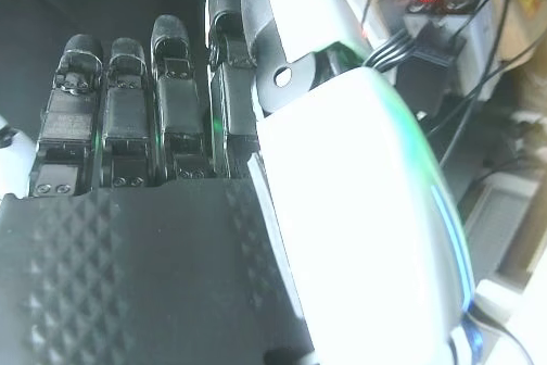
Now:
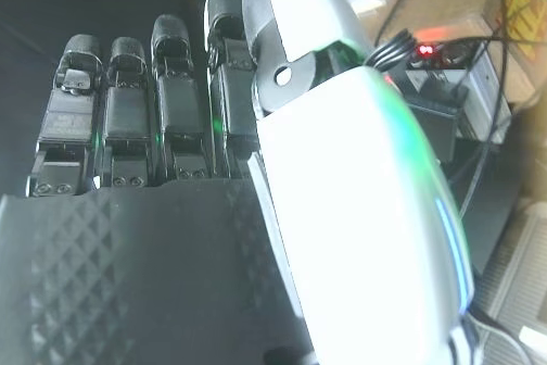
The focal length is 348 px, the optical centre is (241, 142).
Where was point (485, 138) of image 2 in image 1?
[472, 93]
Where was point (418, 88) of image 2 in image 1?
[415, 35]
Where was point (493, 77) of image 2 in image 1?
[490, 30]
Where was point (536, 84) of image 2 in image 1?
[529, 41]
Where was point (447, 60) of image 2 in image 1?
[449, 6]
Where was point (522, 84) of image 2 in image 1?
[516, 40]
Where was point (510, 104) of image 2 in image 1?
[501, 61]
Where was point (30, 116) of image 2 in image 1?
out of view
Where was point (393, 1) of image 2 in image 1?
out of view
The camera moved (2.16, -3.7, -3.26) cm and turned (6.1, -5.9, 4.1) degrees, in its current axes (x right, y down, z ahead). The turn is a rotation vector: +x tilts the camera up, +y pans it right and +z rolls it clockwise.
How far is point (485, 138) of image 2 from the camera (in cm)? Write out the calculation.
In image 1: (472, 93)
Lens distortion: too large to triangulate
Depth by eye ~ 47.3 cm
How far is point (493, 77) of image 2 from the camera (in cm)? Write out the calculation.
In image 1: (490, 30)
Lens distortion: too large to triangulate
Depth by eye ~ 41.9 cm
